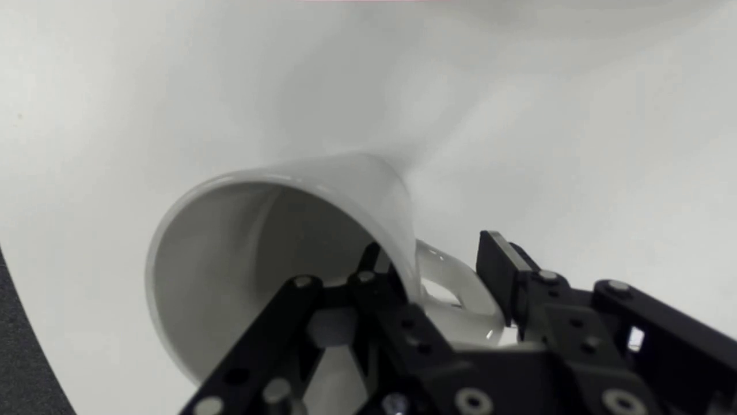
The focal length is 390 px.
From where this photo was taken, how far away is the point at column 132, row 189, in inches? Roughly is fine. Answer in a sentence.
From the lens, the point at column 132, row 189 is about 9 inches away.

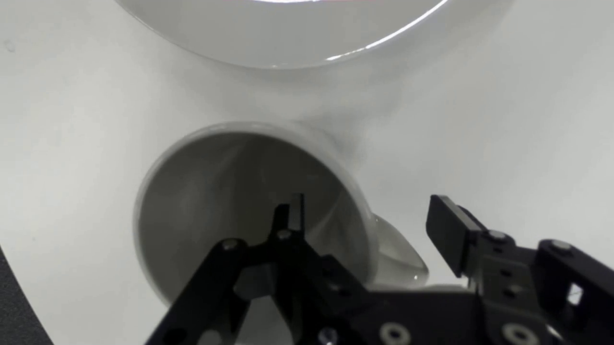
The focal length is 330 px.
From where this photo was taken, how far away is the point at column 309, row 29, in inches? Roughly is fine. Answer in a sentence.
From the lens, the point at column 309, row 29 is about 7 inches away.

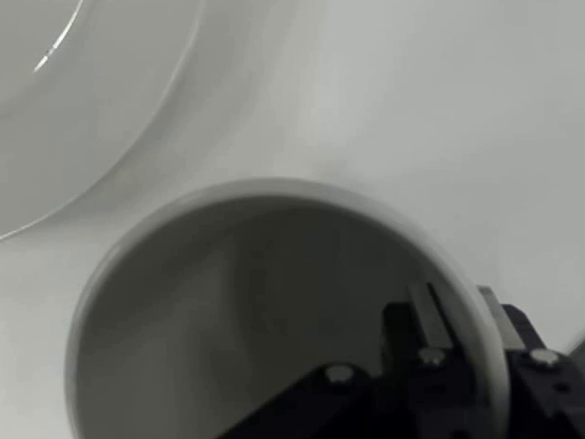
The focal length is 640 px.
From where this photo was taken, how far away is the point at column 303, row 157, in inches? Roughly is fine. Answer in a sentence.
From the lens, the point at column 303, row 157 is about 9 inches away.

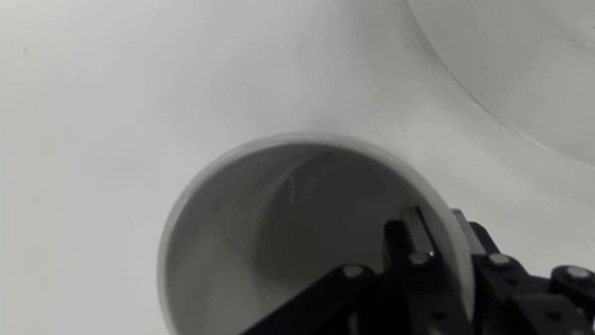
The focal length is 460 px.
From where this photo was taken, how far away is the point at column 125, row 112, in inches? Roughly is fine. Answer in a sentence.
From the lens, the point at column 125, row 112 is about 10 inches away.

